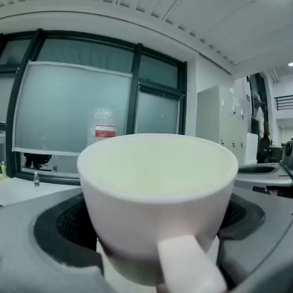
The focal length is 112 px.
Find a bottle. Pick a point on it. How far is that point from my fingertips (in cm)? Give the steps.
Where the fingertips would meet: at (162, 183), depth ≈ 11.0 cm
Bottle: at (104, 130), depth ≈ 87.0 cm
Forward = object depth − fingertip depth = 87.0 − 11.0 = 76.0 cm
Right of the fingertips ≈ -42.2 cm
Down from the fingertips ≈ -6.1 cm
Straight-line distance = √(forward² + right² + down²) = √(76.0² + (-42.2)² + (-6.1)²) = 87.1 cm
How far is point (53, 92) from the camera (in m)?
1.115
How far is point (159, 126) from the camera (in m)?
1.757
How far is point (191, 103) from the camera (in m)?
1.753
